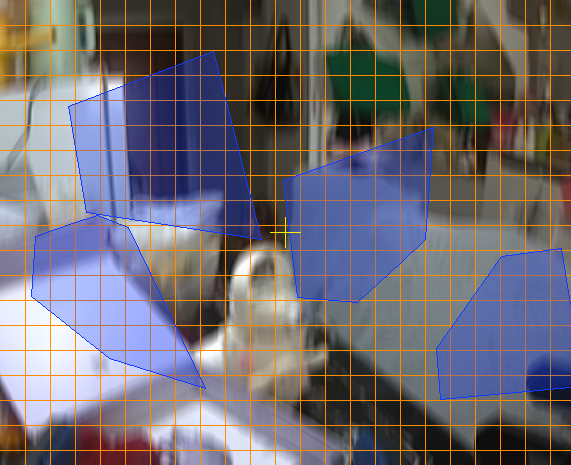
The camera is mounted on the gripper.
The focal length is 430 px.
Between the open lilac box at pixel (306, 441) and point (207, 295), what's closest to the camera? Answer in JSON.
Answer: {"value": "open lilac box at pixel (306, 441)"}
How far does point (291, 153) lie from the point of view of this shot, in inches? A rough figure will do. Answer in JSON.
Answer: {"value_in": 97}
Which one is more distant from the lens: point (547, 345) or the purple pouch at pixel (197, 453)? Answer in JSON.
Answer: {"value": "point (547, 345)"}
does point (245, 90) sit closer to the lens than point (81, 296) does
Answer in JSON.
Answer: {"value": false}
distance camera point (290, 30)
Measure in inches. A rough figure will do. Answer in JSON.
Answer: {"value_in": 89}
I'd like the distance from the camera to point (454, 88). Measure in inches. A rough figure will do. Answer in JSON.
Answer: {"value_in": 91}
